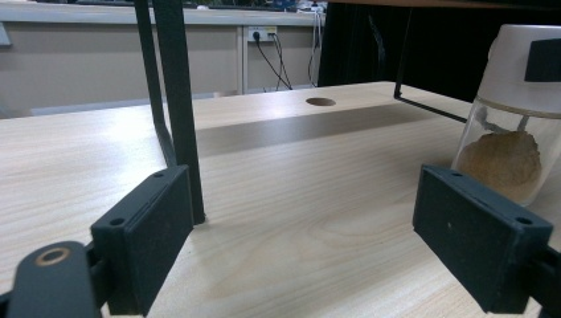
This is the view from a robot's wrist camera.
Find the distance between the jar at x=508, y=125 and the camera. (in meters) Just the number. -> 0.162
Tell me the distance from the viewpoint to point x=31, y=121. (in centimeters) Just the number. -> 29.1
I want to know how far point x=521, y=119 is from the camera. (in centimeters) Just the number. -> 15.7
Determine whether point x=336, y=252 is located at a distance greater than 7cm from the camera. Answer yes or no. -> Yes
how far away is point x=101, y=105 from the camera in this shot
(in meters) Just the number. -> 1.210
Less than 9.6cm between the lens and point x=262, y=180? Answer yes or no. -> No
